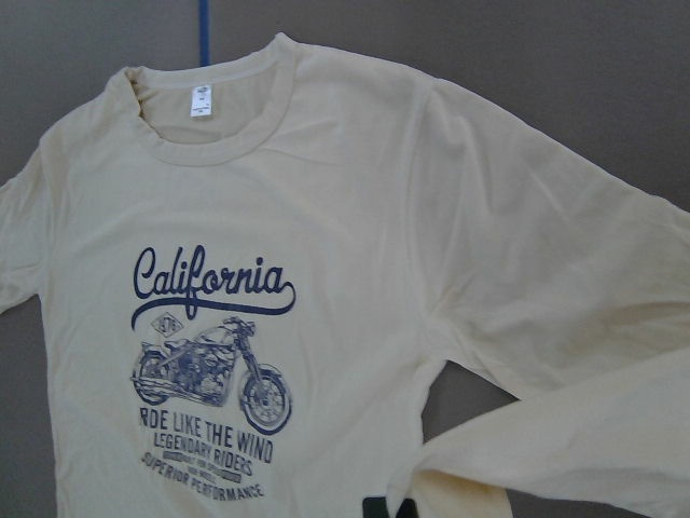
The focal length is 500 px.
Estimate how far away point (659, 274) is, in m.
0.275
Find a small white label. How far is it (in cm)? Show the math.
Location: (202, 92)
Endpoints: (201, 86), (201, 116)
Size in the image = 116 - 86 = 30 px
True size ≈ 2.5 cm
Distance = focal length * true size / size in the image = 500 * 2.5 / 30 = 41.7 cm
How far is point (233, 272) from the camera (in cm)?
40.6
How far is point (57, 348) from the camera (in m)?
0.515
